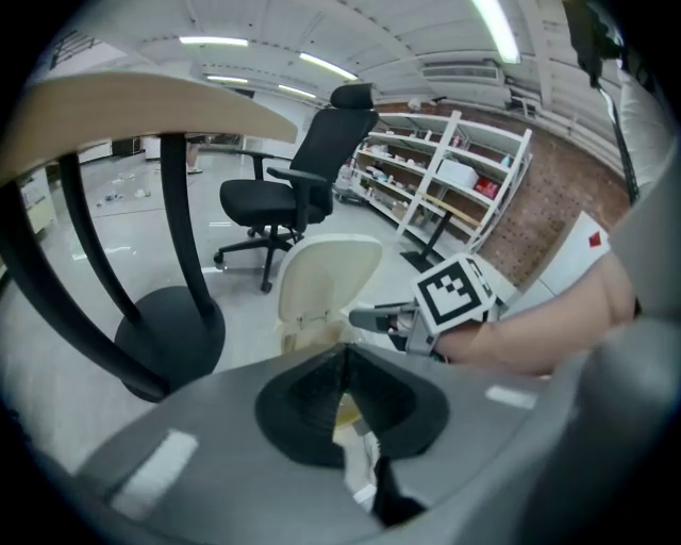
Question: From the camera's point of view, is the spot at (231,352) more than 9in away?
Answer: Yes.

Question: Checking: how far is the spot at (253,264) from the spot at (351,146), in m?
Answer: 0.838m.

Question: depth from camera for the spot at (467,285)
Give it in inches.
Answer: 5.4in.

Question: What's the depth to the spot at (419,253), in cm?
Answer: 184.2cm.

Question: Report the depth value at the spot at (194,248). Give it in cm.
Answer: 41.7cm.

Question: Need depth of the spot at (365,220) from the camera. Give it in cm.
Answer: 219.7cm.

